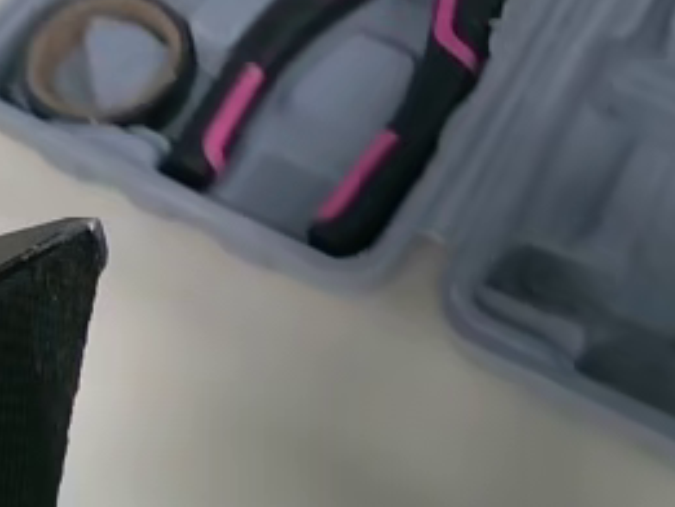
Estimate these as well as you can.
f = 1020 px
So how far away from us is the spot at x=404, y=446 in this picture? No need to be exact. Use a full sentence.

From where the picture was taken, the spot at x=404, y=446 is about 0.21 m away.

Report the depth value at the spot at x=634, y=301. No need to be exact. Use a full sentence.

Seen from the camera, the spot at x=634, y=301 lies at a depth of 0.22 m.

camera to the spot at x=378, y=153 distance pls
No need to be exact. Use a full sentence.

The spot at x=378, y=153 sits 0.23 m from the camera.

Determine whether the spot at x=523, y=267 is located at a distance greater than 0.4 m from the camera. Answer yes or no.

No

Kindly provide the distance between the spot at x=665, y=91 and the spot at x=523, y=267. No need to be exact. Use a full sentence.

In the real scene, the spot at x=665, y=91 and the spot at x=523, y=267 are separated by 0.06 m, point to point.

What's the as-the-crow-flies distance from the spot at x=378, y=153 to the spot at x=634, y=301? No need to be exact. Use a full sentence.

The 3D distance between the spot at x=378, y=153 and the spot at x=634, y=301 comes to 0.07 m.

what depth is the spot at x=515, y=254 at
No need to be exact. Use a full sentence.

Relative to the camera, the spot at x=515, y=254 sits at a depth of 0.23 m.

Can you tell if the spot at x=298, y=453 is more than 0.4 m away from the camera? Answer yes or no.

No

